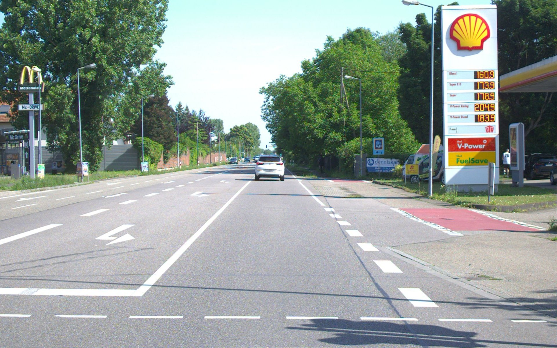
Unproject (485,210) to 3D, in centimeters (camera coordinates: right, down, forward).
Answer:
(598, 115, 2843)

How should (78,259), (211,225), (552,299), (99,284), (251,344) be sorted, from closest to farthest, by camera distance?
1. (251,344)
2. (552,299)
3. (99,284)
4. (78,259)
5. (211,225)

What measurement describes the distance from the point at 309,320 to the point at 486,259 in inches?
245

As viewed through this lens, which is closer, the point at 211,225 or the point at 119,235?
the point at 119,235

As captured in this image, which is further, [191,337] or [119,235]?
[119,235]

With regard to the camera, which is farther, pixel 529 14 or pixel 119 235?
pixel 529 14

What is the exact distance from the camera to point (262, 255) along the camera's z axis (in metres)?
15.0

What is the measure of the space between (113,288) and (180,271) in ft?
5.87

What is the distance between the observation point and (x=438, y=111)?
217 feet

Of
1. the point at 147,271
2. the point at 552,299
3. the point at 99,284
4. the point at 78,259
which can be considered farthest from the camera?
the point at 78,259

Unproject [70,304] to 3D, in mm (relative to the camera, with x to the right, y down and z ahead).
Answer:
(-2089, 1345, 10054)

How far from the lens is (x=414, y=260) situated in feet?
47.4

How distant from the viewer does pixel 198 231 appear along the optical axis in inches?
764

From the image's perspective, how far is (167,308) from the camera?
32.4 ft

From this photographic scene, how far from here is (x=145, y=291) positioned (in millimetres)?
11013

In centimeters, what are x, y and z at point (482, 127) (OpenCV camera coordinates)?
(768, -158, 3703)

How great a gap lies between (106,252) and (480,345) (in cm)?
831

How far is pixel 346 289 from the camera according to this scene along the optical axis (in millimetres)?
11355

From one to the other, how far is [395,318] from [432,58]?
5950 centimetres

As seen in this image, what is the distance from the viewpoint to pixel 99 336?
8.35m

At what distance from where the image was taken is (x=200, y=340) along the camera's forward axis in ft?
26.8

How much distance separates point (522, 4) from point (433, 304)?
5881 cm

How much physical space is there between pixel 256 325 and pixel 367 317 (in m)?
1.20
